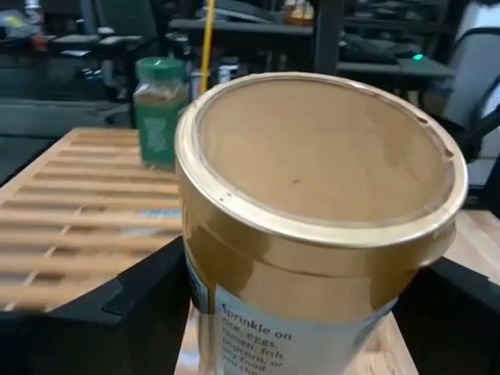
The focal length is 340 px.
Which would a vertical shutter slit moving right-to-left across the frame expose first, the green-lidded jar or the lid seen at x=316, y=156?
The lid.
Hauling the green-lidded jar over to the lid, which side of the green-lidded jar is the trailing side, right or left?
Left.
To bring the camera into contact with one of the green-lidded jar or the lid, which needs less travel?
The lid.
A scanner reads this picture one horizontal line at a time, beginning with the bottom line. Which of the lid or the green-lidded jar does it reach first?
The lid.
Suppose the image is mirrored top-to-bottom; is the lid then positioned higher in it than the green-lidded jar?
Yes.
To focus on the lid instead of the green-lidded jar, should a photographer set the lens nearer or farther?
Nearer.
